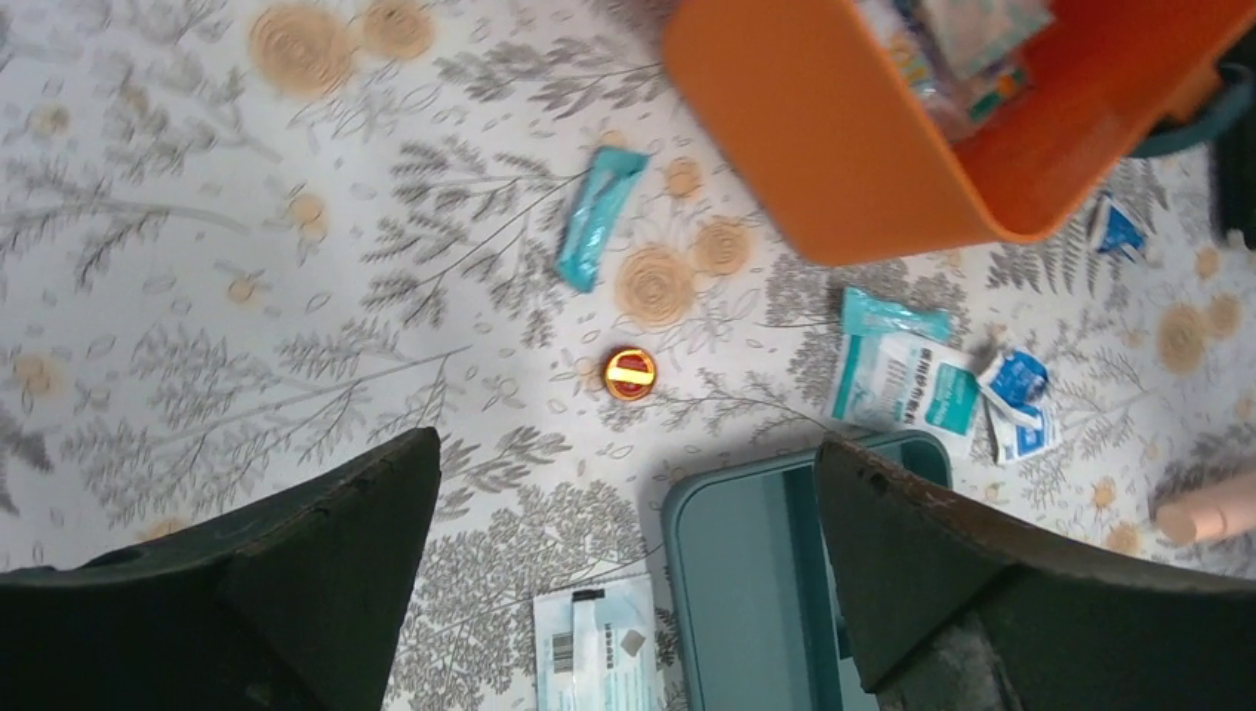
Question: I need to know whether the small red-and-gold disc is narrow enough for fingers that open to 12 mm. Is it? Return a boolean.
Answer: False

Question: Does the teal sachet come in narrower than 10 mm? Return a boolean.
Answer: False

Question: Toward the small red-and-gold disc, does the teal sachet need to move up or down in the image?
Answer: down

